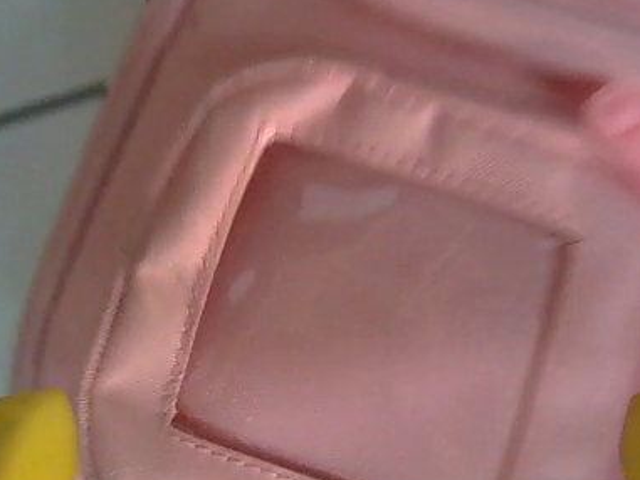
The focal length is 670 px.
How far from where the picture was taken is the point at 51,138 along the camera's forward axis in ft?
0.76

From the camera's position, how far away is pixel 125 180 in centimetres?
15.9

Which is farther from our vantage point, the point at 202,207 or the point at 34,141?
the point at 34,141

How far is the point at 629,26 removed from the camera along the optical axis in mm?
143

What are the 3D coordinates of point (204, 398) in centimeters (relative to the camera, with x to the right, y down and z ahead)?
(-2.6, 3.5, 15.3)

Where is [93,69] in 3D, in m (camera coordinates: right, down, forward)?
(-0.080, -0.060, 0.231)

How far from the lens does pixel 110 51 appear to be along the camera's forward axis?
231mm

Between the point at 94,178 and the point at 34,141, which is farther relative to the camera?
the point at 34,141

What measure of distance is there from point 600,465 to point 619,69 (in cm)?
8.6

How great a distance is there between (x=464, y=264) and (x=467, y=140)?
0.03 meters

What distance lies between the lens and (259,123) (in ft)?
0.49

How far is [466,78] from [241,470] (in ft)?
0.33

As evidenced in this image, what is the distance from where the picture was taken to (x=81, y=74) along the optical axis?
9.09 inches

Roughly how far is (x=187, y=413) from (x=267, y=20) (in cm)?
9.4

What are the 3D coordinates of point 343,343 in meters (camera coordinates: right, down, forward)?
(0.005, 0.023, 0.152)

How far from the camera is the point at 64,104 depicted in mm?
231

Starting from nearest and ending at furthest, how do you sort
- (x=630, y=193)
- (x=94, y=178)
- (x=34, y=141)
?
1. (x=630, y=193)
2. (x=94, y=178)
3. (x=34, y=141)

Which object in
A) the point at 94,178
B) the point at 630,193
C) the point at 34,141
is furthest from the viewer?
the point at 34,141

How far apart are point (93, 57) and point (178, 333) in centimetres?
12.6

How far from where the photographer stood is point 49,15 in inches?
9.19

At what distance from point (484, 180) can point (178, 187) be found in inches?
2.71

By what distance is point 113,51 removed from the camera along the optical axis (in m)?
0.23
